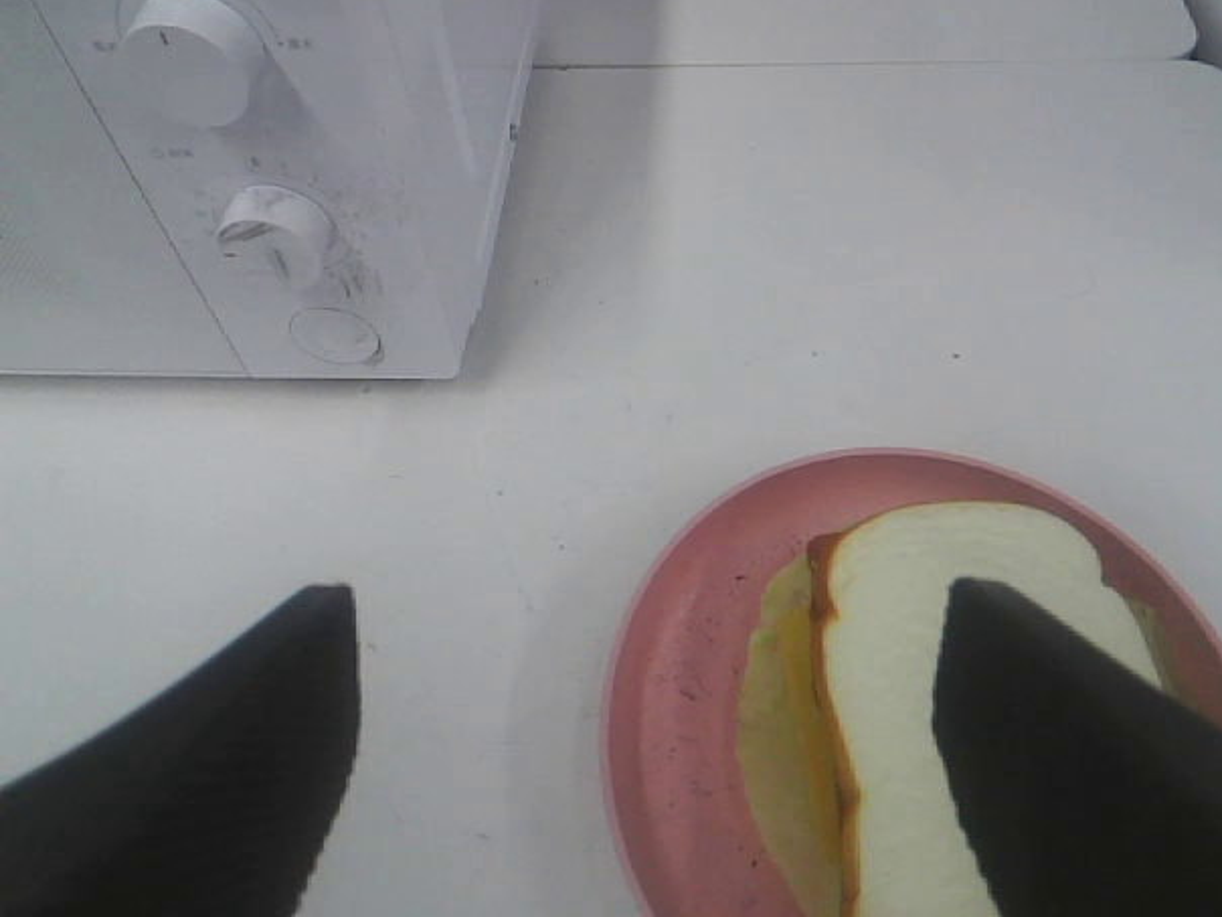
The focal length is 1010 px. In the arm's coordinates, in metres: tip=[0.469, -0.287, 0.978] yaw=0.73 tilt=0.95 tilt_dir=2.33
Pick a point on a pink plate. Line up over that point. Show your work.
Pink plate: pixel (694, 855)
Going straight down, the gripper lands at: (664, 910)
Offset right in the picture: about 0.010 m
Offset up in the picture: about 0.015 m
Picture right, in the arm's axes = (cos(yaw), sin(yaw)) = (cos(0.73), sin(0.73)) = (0.745, 0.667)
Picture up, in the arm's axes = (-sin(yaw), cos(yaw)) = (-0.667, 0.745)
Move = offset right * picture right + offset up * picture up = 0.010 * (0.745, 0.667) + 0.015 * (-0.667, 0.745) = (-0.003, 0.018) m
Target = tip + move = (0.469, -0.287) + (-0.003, 0.018) = (0.466, -0.269) m
Length of the move = sqrt((-0.003)^2 + 0.018^2) = 0.018 m
Lined up to begin with (within 0.02 m)? 0.018 < 0.02, so yes
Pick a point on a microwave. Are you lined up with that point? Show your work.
Microwave: pixel (257, 138)
Going straight down, the gripper lands at: (664, 910)
Offset right in the picture: about -0.129 m
Offset up in the picture: about 0.216 m
Picture right, in the arm's axes = (cos(yaw), sin(yaw)) = (cos(0.73), sin(0.73)) = (0.745, 0.667)
Picture up, in the arm's axes = (-sin(yaw), cos(yaw)) = (-0.667, 0.745)
Move = offset right * picture right + offset up * picture up = -0.129 * (0.745, 0.667) + 0.216 * (-0.667, 0.745) = (-0.240, 0.075) m
Target = tip + move = (0.469, -0.287) + (-0.240, 0.075) = (0.229, -0.212) m
Length of the move = sqrt((-0.240)^2 + 0.075^2) = 0.251 m
Lined up (within 0.02 m)? 0.251 >= 0.02, so no
